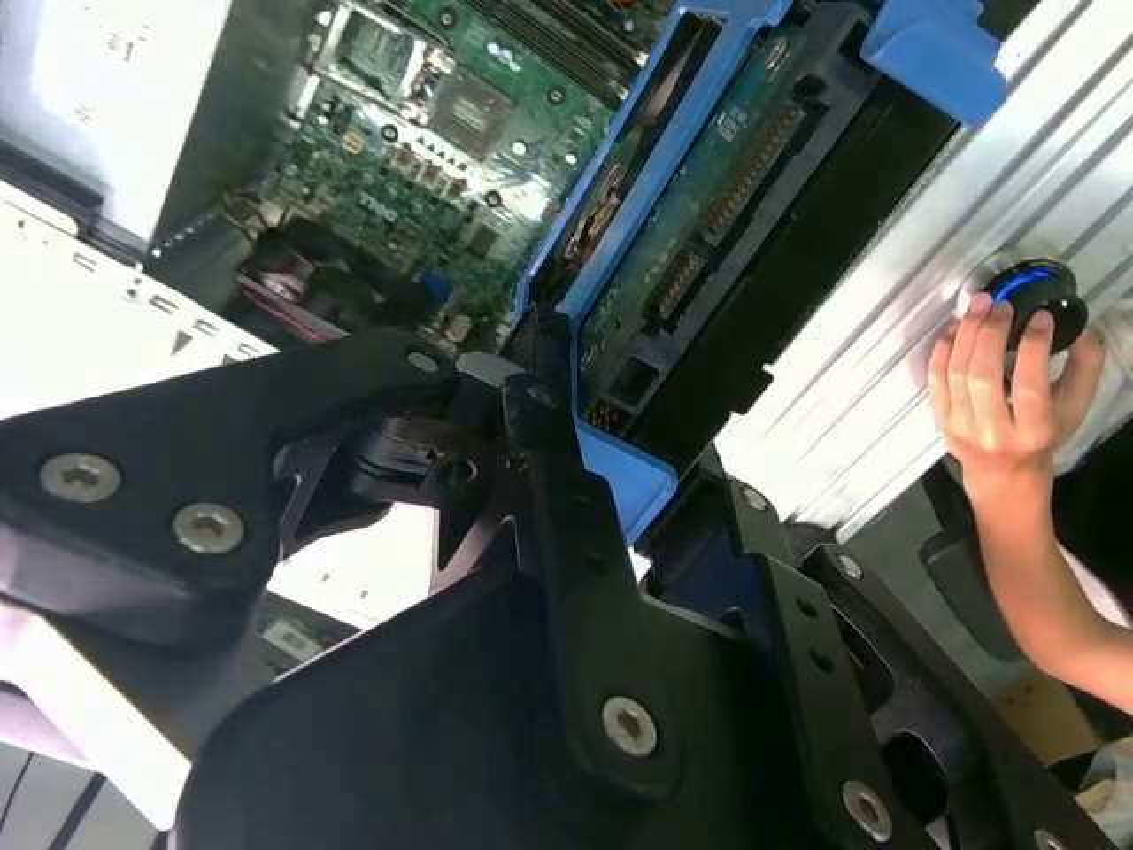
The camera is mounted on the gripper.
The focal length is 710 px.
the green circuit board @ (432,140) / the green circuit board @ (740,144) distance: 36.7 centimetres
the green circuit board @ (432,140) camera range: 43.4 centimetres
